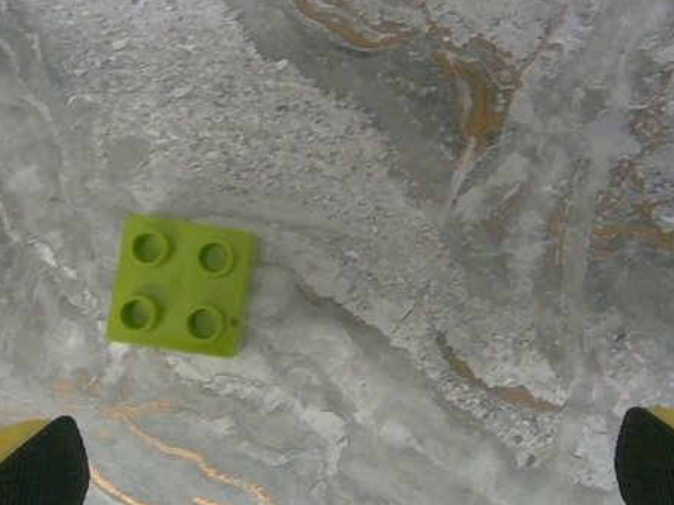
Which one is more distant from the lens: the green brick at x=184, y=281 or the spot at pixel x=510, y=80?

Probably the spot at pixel x=510, y=80.

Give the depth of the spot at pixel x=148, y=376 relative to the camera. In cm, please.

The camera is 16.2 cm from the spot at pixel x=148, y=376.

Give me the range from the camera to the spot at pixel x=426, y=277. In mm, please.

Around 165 mm.

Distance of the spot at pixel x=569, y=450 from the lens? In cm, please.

I'd say 16.4 cm.

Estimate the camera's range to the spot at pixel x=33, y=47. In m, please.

It's 0.165 m away.

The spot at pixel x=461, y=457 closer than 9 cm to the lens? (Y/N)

N

